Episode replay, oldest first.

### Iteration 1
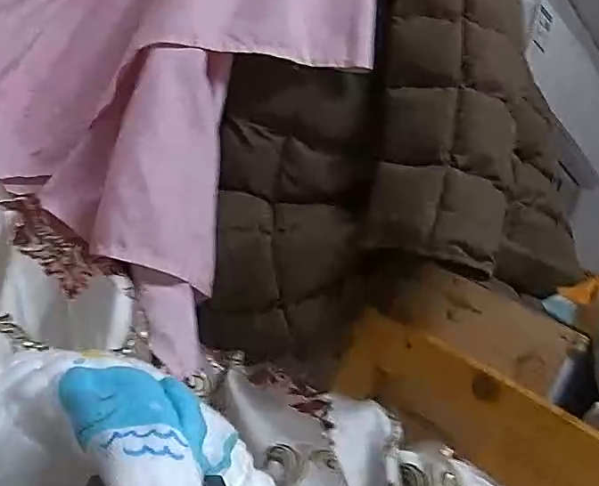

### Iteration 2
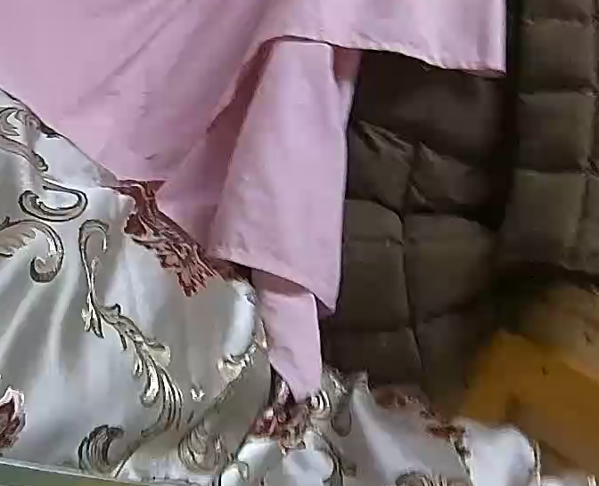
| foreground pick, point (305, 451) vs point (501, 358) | Point (305, 451) |
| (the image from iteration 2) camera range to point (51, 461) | 326 millimeters |
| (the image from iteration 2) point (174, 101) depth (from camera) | 768 millimeters |
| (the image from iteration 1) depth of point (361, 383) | 678 millimeters |
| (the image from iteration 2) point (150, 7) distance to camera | 788 millimeters |
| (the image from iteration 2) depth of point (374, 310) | 620 millimeters |
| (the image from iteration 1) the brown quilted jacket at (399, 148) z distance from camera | 667 millimeters |
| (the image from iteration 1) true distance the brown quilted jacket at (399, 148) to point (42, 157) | 417 millimeters |
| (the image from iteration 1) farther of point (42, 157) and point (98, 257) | Point (42, 157) |
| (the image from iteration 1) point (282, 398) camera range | 572 millimeters |
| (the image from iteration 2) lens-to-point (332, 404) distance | 565 millimeters |
